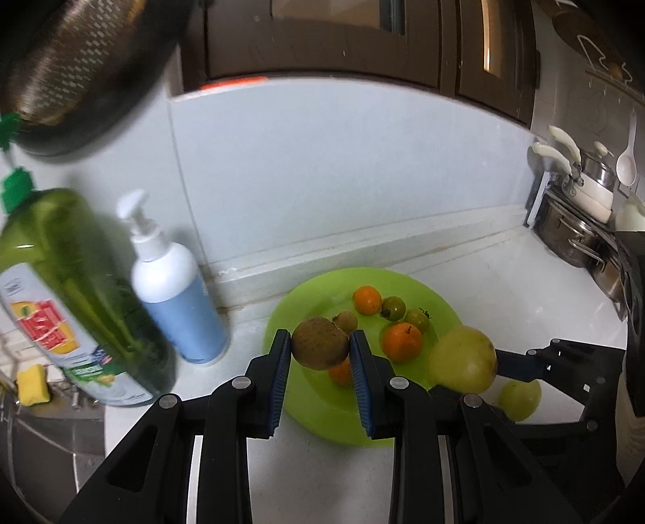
Question: Between the brown fruit seen at (x=320, y=342) and pixel (x=516, y=260), which is at greater depth?
Answer: Pixel (x=516, y=260)

Question: Find which of pixel (x=410, y=87) and pixel (x=276, y=99) lies farther from the camera.
Answer: Pixel (x=410, y=87)

Question: Work out how far pixel (x=290, y=110) is from the camera's viewpoint.
Answer: About 7.7 inches

Question: Looking at this photo, what's the depth of pixel (x=401, y=227)?
Answer: About 13.5 inches

